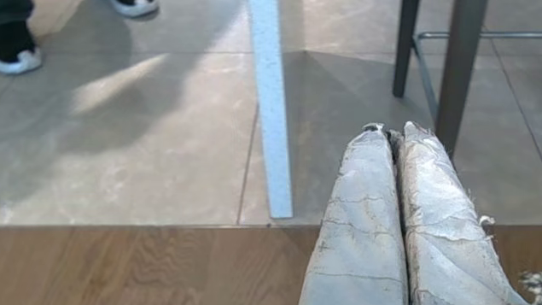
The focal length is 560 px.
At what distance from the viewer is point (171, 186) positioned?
3.591ft

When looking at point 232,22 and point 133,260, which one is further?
point 232,22

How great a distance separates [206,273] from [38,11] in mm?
1136

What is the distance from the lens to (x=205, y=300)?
0.890 meters

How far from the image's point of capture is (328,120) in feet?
4.013

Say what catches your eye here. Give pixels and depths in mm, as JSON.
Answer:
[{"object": "tile", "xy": [84, 141], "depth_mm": 1221}]

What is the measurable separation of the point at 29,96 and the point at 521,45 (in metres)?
1.238

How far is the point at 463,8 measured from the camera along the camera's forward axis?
27.30 inches

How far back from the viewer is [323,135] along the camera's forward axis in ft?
3.875

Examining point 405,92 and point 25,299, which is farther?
point 405,92

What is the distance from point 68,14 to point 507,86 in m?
1.231

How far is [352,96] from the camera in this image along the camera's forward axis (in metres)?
1.290

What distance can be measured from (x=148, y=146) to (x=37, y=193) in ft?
0.739

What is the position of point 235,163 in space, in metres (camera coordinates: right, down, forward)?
(-0.067, 0.023, 1.135)

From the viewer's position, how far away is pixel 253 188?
107.4cm

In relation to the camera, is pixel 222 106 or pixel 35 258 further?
pixel 222 106

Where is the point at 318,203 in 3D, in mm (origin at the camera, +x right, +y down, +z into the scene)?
(93, 96, 1036)

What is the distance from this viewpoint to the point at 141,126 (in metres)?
1.250
